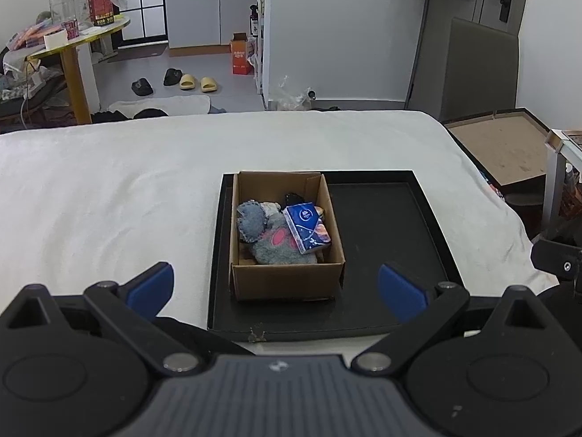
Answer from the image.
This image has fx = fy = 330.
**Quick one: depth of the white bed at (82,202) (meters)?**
Around 0.636 meters.

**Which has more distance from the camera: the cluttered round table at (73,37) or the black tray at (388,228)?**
Looks like the cluttered round table.

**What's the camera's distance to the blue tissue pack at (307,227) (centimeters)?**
Maybe 46.8 centimeters.

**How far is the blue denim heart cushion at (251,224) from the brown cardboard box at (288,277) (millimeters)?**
The distance is about 107 millimeters.

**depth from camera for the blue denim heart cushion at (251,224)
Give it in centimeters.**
Close to 49.3 centimeters.

